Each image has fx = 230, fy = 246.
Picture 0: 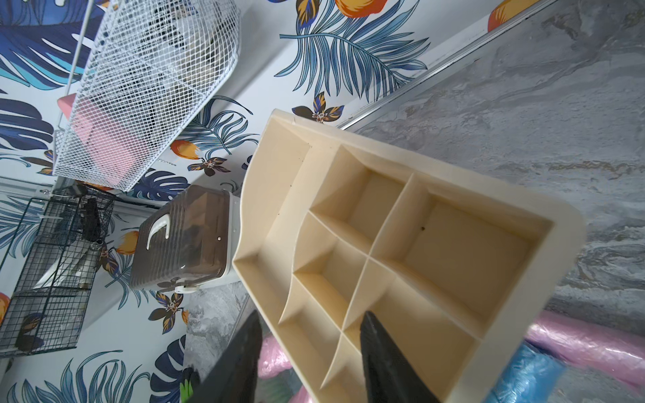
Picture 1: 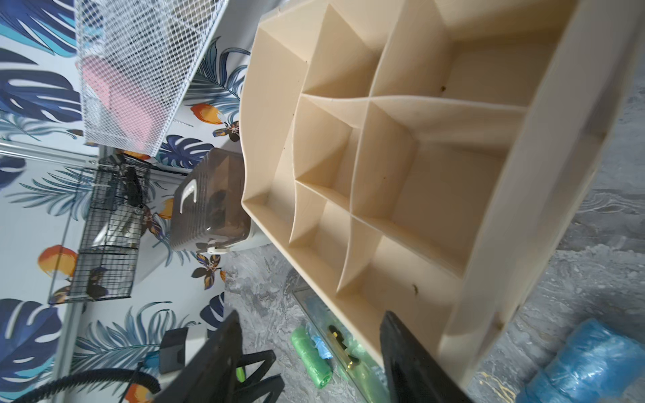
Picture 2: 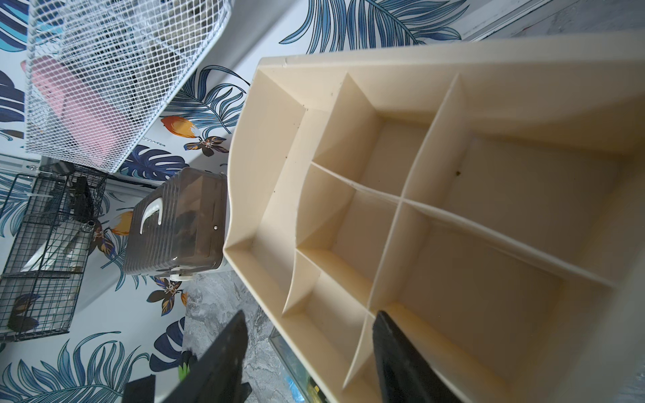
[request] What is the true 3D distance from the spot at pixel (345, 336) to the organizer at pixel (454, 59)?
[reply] 144 mm
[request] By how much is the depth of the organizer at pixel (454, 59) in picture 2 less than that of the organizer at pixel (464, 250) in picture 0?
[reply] 52 mm
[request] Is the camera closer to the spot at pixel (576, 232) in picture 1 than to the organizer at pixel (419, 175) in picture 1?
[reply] No
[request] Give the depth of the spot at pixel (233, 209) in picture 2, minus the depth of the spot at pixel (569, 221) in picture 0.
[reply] 122 mm
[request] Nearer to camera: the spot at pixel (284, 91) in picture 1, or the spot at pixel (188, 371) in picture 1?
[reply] The spot at pixel (188, 371) in picture 1
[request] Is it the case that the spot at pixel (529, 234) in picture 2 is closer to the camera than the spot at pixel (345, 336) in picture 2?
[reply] Yes
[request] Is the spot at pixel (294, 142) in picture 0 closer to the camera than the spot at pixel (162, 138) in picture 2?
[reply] Yes
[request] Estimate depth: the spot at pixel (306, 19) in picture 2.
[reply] 341 mm
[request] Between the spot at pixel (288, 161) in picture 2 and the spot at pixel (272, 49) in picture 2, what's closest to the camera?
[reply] The spot at pixel (288, 161) in picture 2
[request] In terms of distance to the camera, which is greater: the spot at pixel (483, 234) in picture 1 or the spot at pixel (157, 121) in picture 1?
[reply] The spot at pixel (157, 121) in picture 1
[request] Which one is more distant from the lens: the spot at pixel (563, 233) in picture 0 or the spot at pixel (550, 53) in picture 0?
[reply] The spot at pixel (550, 53) in picture 0
